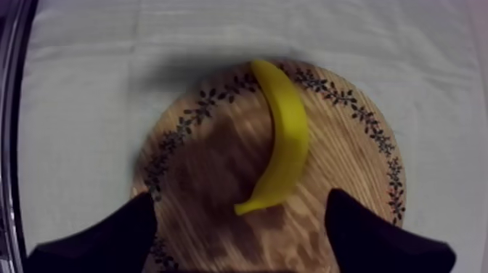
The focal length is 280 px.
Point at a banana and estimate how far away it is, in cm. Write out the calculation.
Location: (287, 137)
Edges: (268, 207), (283, 72)
Apparent size = sqrt((283 - 268)^2 + (207 - 72)^2) = 136 px
Actual size ≈ 12.5 cm
Distance = focal length * actual size / apparent size = 280 * 12.5 / 136 = 25.7 cm
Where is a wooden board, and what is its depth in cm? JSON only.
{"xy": [348, 174], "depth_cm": 29.3}
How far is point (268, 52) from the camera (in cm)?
28.5
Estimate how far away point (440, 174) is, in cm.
31.8
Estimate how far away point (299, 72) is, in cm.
28.4
